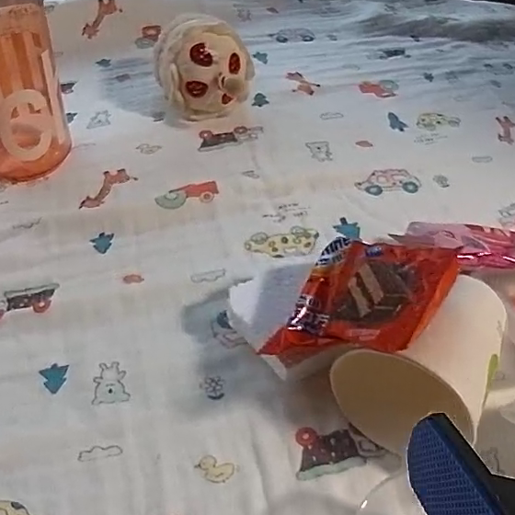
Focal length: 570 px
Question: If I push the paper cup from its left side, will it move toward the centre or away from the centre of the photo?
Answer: Away from the centre.

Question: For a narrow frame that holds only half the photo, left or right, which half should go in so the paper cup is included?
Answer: Right.

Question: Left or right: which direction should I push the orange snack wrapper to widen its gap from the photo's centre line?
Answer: Right.

